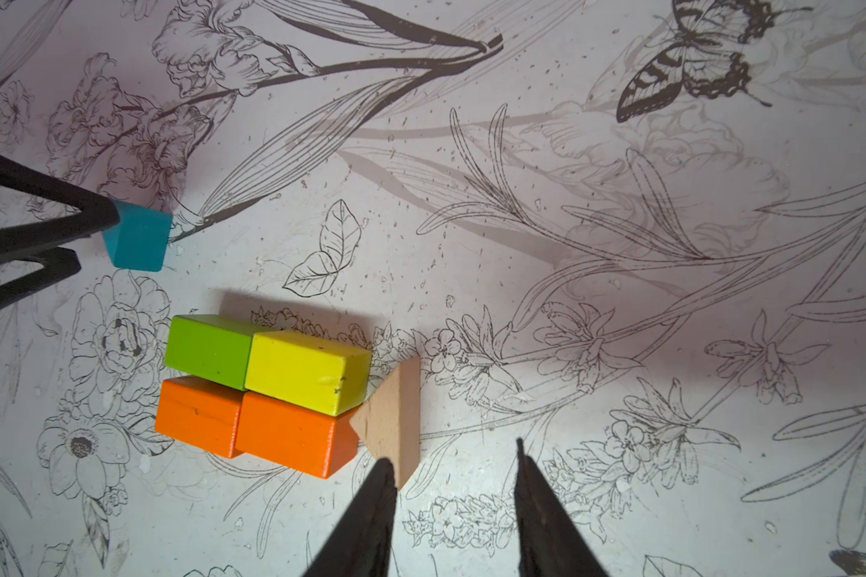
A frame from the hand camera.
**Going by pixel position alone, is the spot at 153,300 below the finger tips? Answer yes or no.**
no

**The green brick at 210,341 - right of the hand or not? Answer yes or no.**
no

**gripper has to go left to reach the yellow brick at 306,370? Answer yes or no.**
yes

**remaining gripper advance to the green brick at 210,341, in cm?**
~9.8 centimeters

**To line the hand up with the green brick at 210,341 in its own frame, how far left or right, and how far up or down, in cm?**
left by 14.2 centimeters and down by 2.6 centimeters

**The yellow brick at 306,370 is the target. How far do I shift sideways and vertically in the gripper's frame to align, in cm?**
left by 7.8 centimeters and down by 2.9 centimeters

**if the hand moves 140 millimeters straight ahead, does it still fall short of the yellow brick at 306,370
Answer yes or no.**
no

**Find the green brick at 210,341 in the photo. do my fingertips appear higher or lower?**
lower

